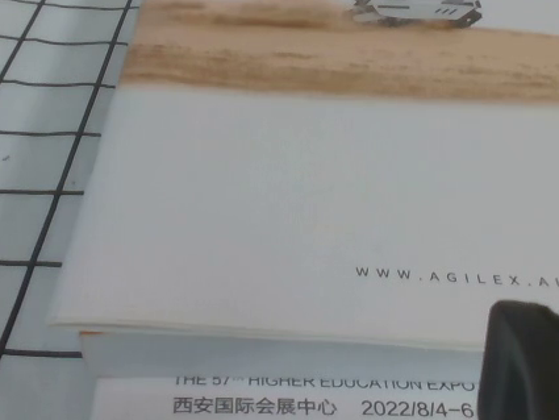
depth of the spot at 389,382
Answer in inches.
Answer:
8.5 in
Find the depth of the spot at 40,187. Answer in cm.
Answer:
33.2 cm
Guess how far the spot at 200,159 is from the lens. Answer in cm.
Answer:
24.8 cm
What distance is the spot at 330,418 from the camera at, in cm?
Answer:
20.9 cm
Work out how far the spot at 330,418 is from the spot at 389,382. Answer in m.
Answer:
0.019 m
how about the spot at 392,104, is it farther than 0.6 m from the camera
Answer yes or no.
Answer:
no
